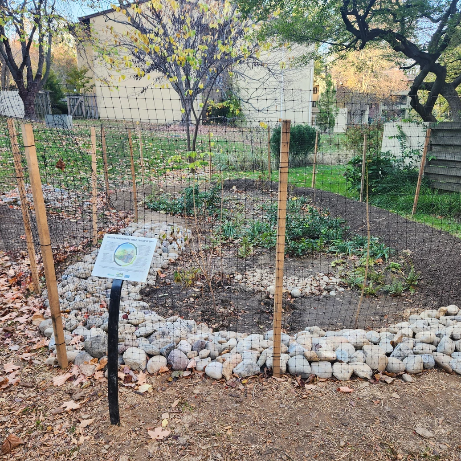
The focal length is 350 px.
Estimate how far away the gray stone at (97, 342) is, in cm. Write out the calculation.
Endpoints: (95, 327), (95, 357)
Physical span ~ 26.7 cm
Apparent span = 357 - 327 = 30 px
Distance from the camera = focal length * physical span / apparent span = 350 * 26.7 / 30 = 311.5 cm
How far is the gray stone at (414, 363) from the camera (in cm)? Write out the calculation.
Endpoints: (402, 363), (423, 363)
Physical span ~ 17.3 cm
Apparent span = 423 - 402 = 21 px
Distance from the camera = focal length * physical span / apparent span = 350 * 17.3 / 21 = 288.3 cm
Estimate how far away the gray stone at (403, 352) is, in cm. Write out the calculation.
Endpoints: (390, 356), (408, 345)
Physical span ~ 18.5 cm
Apparent span = sqrt((408 - 390)**2 + (356 - 345)**2) = 21 px
Distance from the camera = focal length * physical span / apparent span = 350 * 18.5 / 21 = 308.3 cm
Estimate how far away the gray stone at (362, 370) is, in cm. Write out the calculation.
Endpoints: (349, 366), (371, 370)
Physical span ~ 18.9 cm
Apparent span = sqrt((371 - 349)**2 + (370 - 366)**2) = 22 px
Distance from the camera = focal length * physical span / apparent span = 350 * 18.9 / 22 = 300.7 cm
